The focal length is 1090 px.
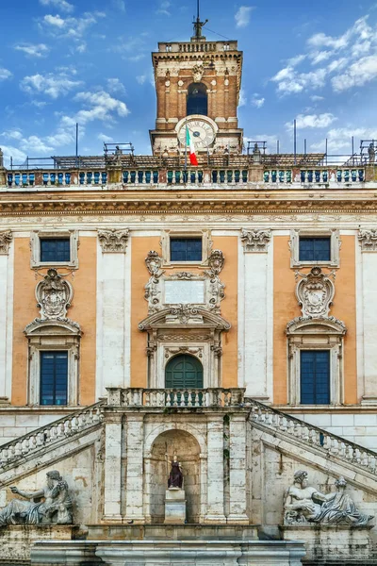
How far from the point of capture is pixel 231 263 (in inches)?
1603

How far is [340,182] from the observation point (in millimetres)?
41125

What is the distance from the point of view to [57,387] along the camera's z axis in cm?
4009

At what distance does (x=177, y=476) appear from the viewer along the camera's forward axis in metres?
34.0

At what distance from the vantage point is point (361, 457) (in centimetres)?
3478

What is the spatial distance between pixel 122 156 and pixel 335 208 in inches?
474

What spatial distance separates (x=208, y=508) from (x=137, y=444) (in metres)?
2.95

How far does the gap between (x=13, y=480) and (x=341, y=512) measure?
1037 centimetres

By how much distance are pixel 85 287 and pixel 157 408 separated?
8.33 metres

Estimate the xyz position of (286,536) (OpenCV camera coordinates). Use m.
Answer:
(3.02, 7.84, 33.75)

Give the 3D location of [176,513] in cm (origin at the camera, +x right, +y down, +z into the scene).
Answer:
(-36, 707, 3344)

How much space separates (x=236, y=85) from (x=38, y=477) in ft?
79.4

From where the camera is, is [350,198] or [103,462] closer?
[103,462]

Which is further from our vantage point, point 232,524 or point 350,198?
point 350,198

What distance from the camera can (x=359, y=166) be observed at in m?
41.4

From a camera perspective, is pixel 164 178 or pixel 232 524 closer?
pixel 232 524

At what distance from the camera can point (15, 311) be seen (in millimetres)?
40594

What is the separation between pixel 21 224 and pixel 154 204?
5.12 m

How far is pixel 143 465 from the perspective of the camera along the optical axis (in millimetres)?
33750

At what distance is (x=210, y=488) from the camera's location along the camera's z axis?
33.5 metres

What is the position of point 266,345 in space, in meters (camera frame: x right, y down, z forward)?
(2.85, 2.29, 39.91)
